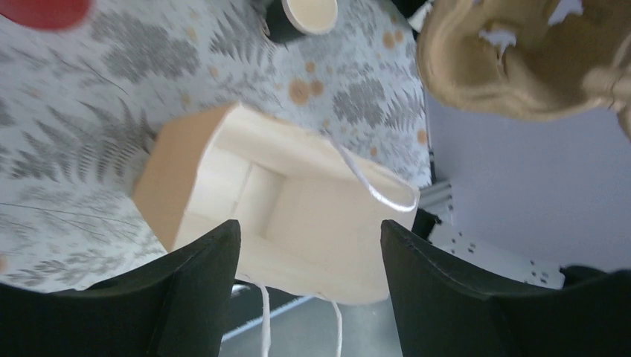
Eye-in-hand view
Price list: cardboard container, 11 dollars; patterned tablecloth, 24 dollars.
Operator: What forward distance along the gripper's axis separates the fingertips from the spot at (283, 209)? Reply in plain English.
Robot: Around 20.8 cm forward.
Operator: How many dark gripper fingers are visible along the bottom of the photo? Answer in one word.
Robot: Two
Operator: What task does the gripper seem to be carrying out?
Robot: Handling an open cardboard container
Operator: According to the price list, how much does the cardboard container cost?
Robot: The cardboard container costs 11 dollars.
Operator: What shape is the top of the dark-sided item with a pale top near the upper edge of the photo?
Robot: Round
